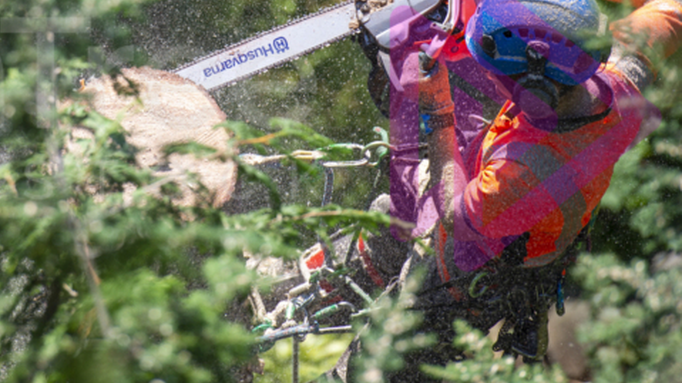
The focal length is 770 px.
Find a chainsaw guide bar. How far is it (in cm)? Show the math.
Position in the image: (272, 47)
Edges: (184, 77), (355, 16)
Apparent span = sqrt((355 - 184)**2 + (77 - 16)**2) = 182 px
True span ~ 42.9 cm
Depth = focal length * true span / apparent span = 770 * 42.9 / 182 = 181.5 cm
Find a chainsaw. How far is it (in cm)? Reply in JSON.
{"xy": [379, 14], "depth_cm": 153.0}
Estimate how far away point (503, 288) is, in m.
1.525
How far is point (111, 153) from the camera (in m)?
1.084
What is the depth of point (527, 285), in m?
1.509
